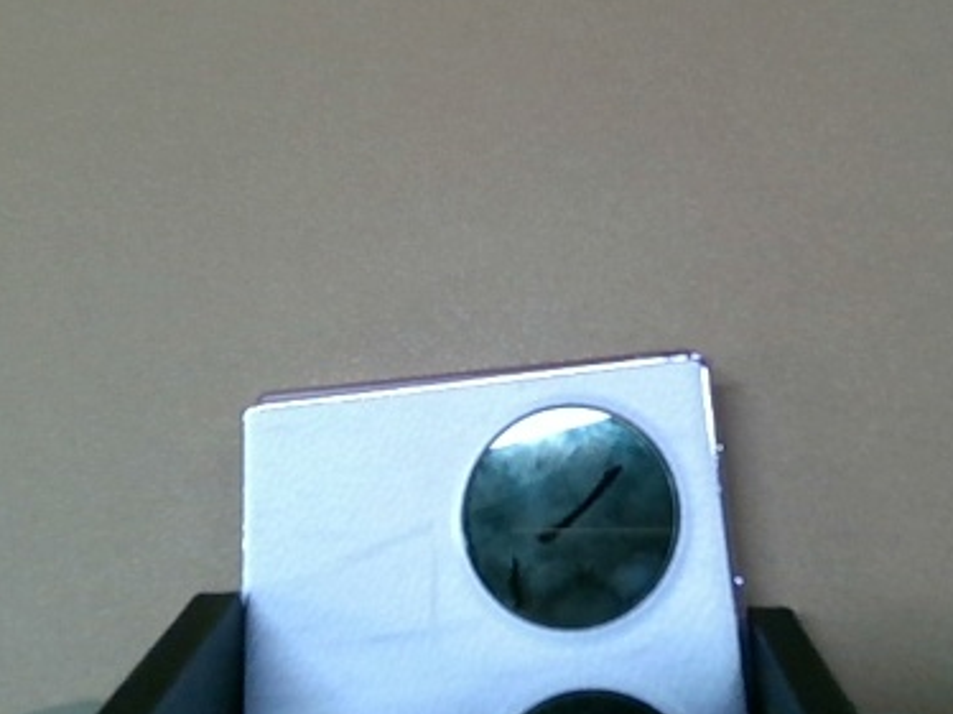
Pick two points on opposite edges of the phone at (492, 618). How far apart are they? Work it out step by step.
True size ≈ 7.3 cm
Opposite edges: (248, 618), (740, 618)
Apparent size = 740 − 248 = 492 px
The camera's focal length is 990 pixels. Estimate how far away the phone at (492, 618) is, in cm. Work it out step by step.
Distance = focal length × true size ÷ apparent size = 990 × 7.3 ÷ 492 = 14.7 cm
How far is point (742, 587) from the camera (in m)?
0.15
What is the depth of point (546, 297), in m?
0.17
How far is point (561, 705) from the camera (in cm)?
13.8
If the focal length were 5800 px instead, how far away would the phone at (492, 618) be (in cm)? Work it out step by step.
Distance = focal length × true size ÷ apparent size = 5800 × 7.3 ÷ 492 = 86.1 cm
